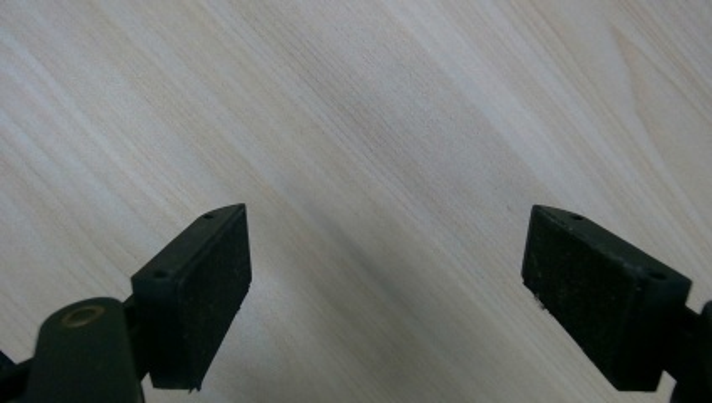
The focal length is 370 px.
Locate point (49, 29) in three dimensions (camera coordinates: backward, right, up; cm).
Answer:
(-13.2, -11.1, 6.3)

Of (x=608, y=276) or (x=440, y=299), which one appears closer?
(x=608, y=276)

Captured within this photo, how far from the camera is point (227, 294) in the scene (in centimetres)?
8.3

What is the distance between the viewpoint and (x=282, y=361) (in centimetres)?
14.1

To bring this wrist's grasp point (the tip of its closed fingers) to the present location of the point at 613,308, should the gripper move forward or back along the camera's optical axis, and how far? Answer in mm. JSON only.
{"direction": "back", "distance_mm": 43}

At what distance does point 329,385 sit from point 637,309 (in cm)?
11.2

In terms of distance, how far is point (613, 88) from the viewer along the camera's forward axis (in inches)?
6.14

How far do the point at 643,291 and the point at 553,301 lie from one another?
0.084 ft

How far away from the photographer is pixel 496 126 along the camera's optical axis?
15.0cm

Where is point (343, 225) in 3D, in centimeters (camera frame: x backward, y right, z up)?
(-14.4, -0.5, -1.0)

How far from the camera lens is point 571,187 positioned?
15.4cm

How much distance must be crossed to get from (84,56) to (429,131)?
0.132 meters

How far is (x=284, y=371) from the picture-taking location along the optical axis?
0.141 meters

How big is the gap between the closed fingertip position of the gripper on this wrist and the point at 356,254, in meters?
0.036

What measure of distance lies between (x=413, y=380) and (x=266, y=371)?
5.9 cm

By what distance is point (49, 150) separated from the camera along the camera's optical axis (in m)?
0.132

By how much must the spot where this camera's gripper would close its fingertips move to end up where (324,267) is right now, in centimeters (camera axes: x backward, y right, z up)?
(-3.1, -2.1, -2.0)

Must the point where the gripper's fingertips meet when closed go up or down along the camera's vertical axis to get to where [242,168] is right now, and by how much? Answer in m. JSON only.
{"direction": "up", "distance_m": 0.019}

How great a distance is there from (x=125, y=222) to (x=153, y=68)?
2.31 inches

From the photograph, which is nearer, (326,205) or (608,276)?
(608,276)

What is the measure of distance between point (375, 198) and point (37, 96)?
0.129m

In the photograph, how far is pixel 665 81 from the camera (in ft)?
0.520

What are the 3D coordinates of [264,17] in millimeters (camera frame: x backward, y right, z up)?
(-140, -35, 71)

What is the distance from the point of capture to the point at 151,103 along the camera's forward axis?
13.6 centimetres
